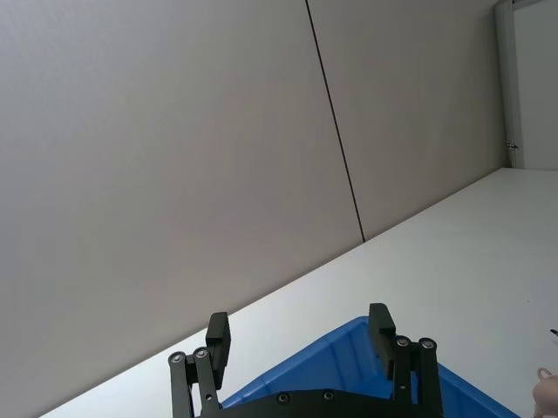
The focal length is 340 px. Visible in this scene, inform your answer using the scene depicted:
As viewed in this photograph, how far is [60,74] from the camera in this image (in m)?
0.410

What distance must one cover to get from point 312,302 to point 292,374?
8.31 inches

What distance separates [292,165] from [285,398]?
1.540 feet

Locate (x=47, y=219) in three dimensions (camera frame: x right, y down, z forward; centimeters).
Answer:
(-28.6, 2.0, 41.9)

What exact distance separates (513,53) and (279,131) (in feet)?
1.712

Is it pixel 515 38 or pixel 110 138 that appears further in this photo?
pixel 515 38

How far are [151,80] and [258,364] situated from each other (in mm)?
395

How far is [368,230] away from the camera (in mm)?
661

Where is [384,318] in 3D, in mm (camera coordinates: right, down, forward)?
(50, 55, 165)

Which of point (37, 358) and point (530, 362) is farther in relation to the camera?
point (37, 358)

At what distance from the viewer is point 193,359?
150mm

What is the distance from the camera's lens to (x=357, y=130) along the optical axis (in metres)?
0.613

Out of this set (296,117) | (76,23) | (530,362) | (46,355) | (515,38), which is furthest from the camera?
(515,38)

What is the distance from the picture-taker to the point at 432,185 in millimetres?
711

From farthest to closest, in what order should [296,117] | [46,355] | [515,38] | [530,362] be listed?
[515,38]
[296,117]
[46,355]
[530,362]

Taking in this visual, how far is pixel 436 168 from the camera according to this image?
2.321 feet

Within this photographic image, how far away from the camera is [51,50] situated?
404 millimetres

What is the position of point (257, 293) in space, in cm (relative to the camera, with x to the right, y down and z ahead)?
(-3.8, 15.0, 57.3)

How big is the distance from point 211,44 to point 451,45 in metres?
0.478

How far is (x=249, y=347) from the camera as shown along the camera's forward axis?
46.2 cm

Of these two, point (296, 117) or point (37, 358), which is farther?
point (296, 117)

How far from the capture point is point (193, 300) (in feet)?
1.712

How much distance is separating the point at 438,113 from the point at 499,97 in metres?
0.184
